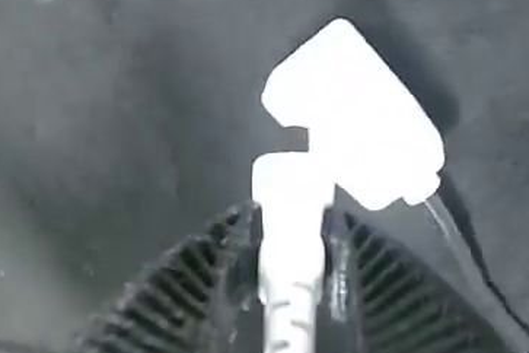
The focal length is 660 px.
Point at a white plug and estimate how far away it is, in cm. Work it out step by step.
Location: (376, 142)
Edge pixels: (296, 51), (424, 200)
Size in the image = sqrt((424 - 296)**2 + (200 - 51)**2) = 196 px
Physical size ~ 5.8 cm
Distance from the camera = focal length * physical size / size in the image = 660 * 5.8 / 196 = 19.5 cm
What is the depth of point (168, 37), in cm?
20.0
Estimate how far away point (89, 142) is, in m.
0.220
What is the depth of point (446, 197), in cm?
21.4
